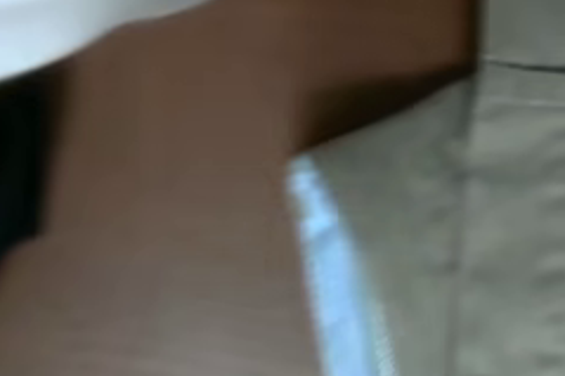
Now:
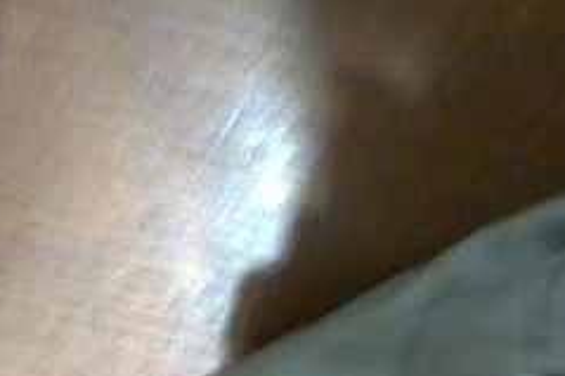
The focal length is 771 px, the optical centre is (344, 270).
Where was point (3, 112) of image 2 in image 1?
[62, 186]
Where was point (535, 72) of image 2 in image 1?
[277, 153]
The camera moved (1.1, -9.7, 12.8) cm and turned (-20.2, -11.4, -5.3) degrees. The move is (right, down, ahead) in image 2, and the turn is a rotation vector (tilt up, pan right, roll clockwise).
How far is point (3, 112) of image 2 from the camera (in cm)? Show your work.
Match in image 1: (62, 186)
Lens distortion: small
With the camera's turn undone = (62, 186) rotated by (20.2, 11.4, 5.3) degrees = (228, -122)
Disparity in y = -122 - 112 = -234 px
Pixels from centre = -122 - 270 = -392 px
Depth = (focal length · move down - pixels from centre · move ahead) / disparity = (771 · (-9.7) - (-392) · 12.8) / (-234) = (-7478.7 - (-5017.6)) / (-234) = -2461.1 / (-234) = 10.5 cm
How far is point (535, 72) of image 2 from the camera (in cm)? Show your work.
Match in image 1: (277, 153)
Lens distortion: small
With the camera's turn undone = (277, 153) rotated by (20.2, 11.4, 5.3) degrees = (460, -155)
Disparity in y = -155 - 72 = -227 px
Pixels from centre = -155 - 270 = -425 px
Depth = (focal length · move down - pixels from centre · move ahead) / disparity = (771 · (-9.7) - (-425) · 12.8) / (-227) = (-7478.7 - (-5440)) / (-227) = -2038.7 / (-227) = 9.0 cm
